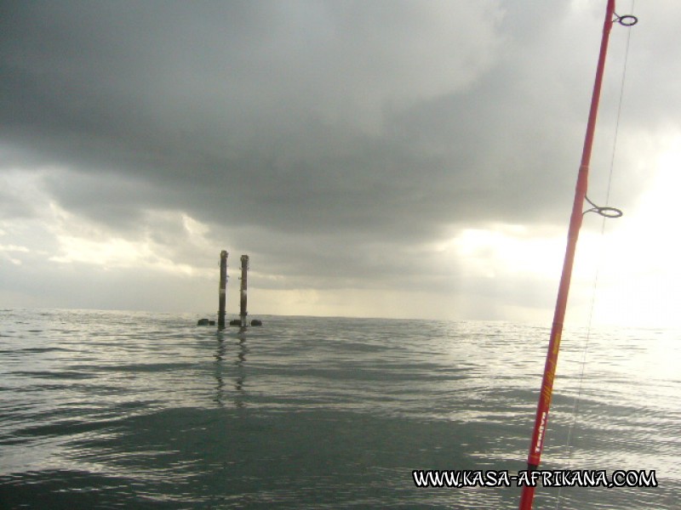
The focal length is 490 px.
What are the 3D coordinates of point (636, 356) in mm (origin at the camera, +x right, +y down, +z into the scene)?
(25734, 8849, 42906)

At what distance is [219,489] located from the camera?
8734 mm

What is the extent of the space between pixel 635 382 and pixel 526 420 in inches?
543

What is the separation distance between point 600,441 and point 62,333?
54824 millimetres

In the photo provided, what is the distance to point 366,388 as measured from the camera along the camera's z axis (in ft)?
65.7

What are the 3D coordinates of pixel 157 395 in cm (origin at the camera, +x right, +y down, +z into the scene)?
(-652, 501, 1753)

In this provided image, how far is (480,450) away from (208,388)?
11.4m

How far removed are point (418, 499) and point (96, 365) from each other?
898 inches

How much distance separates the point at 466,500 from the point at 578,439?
20.7 feet

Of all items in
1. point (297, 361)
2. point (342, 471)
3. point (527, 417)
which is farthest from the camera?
point (297, 361)

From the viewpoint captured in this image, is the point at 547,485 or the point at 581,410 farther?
the point at 581,410

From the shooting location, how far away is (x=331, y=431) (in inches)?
506

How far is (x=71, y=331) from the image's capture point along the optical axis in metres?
58.7

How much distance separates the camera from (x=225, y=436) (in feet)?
39.8

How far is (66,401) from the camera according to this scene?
16.1m

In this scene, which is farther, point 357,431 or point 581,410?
point 581,410

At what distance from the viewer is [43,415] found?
14094 mm

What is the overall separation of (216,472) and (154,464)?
55.3 inches

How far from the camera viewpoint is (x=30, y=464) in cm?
977

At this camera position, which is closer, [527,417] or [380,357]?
[527,417]

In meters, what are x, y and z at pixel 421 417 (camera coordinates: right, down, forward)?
(2.45, 4.91, 14.84)

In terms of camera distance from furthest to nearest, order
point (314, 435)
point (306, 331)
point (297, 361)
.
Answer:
point (306, 331)
point (297, 361)
point (314, 435)

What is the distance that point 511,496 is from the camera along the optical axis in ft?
28.8
